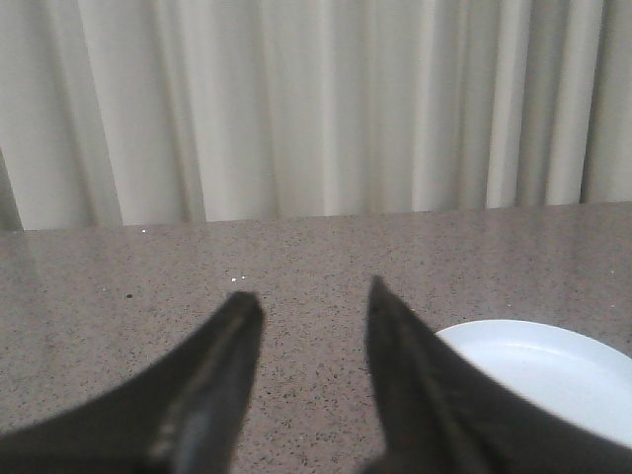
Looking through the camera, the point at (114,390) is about 76 millimeters away.
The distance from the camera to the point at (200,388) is 78 millimeters.
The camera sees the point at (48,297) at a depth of 557 millimeters.
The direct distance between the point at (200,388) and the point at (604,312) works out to 485 millimeters.
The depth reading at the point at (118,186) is 710 millimeters.
